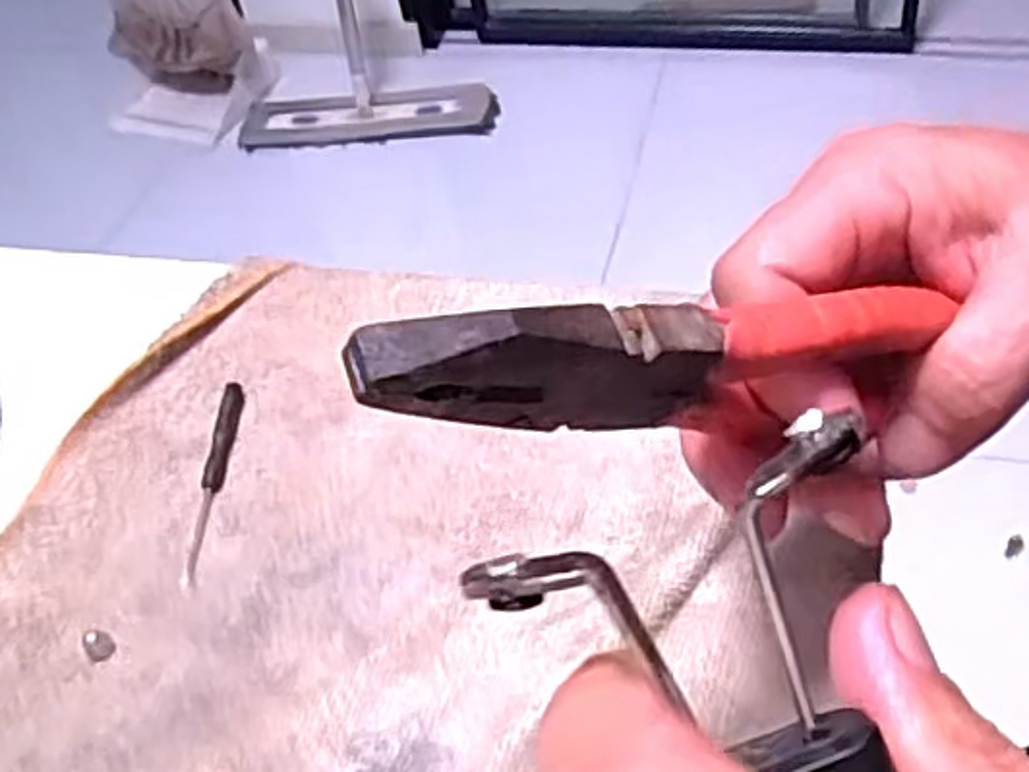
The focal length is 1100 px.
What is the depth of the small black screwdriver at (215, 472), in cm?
38.6
